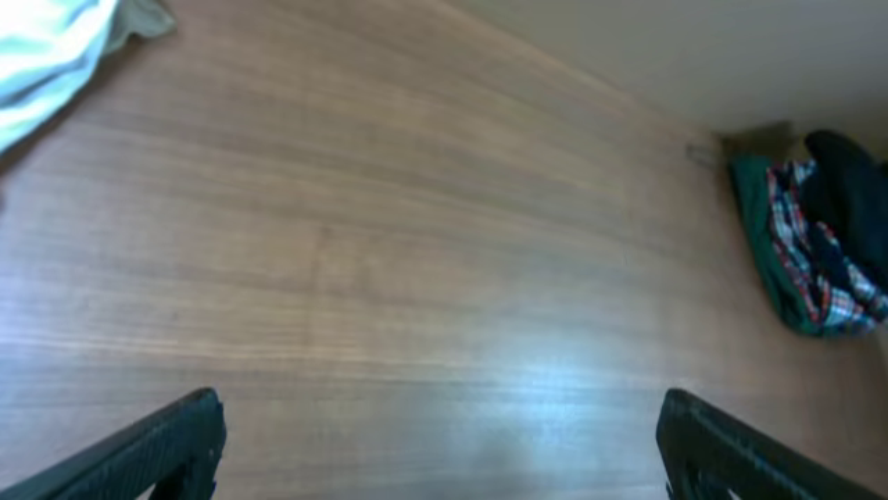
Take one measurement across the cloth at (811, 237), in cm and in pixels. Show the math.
Real size ≈ 24.2 cm
Edges: (773, 165), (861, 330)
Size in pixels = sqrt((861 - 773)^2 + (330 - 165)^2) = 187 px
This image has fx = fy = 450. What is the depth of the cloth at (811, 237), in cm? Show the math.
Depth = focal length * real size / size in pixels = 450 * 24.2 / 187 = 58.2 cm
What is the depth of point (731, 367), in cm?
51.1
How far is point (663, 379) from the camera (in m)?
0.445
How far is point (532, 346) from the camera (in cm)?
37.5
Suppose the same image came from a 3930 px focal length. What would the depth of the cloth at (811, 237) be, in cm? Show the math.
Depth = focal length * real size / size in pixels = 3930 * 24.2 / 187 = 508.6 cm
